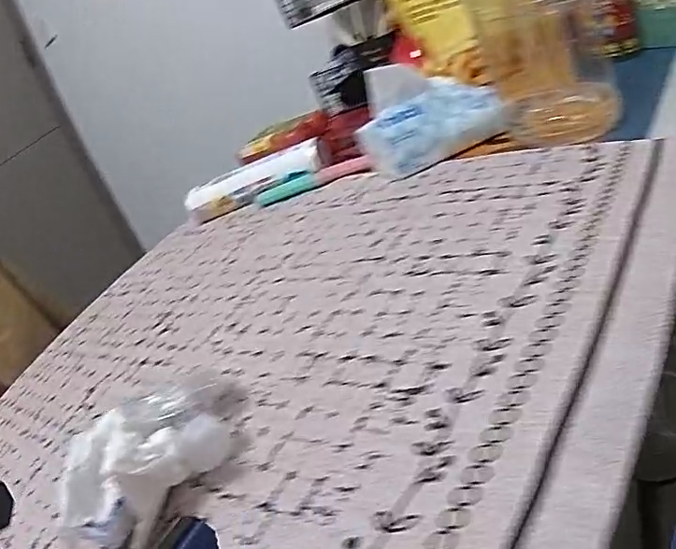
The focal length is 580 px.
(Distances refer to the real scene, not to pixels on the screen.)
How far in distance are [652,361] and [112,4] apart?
1.672 metres

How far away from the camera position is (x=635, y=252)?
1.050 feet

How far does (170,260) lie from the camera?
716mm

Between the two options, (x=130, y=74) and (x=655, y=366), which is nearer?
(x=655, y=366)

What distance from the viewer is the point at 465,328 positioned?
326 millimetres

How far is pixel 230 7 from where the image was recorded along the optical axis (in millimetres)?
1252

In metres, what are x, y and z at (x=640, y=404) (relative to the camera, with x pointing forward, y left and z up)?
(0.225, -0.133, -0.056)

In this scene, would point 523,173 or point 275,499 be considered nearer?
point 275,499

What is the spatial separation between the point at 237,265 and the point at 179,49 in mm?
1083

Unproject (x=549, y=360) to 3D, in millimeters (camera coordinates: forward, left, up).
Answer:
(271, -105, -42)

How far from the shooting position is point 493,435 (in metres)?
0.247

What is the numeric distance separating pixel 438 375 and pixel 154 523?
0.179 meters

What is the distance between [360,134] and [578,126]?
232mm

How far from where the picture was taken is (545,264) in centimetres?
34.6

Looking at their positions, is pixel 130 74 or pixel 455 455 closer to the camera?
pixel 455 455

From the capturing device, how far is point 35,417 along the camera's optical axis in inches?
20.10

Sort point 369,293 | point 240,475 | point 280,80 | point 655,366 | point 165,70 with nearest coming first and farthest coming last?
point 655,366, point 240,475, point 369,293, point 280,80, point 165,70

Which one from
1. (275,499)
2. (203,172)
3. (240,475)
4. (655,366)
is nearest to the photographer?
(655,366)

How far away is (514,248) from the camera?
1.244ft

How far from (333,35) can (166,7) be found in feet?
1.707

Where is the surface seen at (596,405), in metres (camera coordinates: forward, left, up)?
(0.234, -0.115, -0.058)

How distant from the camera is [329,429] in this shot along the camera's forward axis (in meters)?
0.301

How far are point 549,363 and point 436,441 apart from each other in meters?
0.070
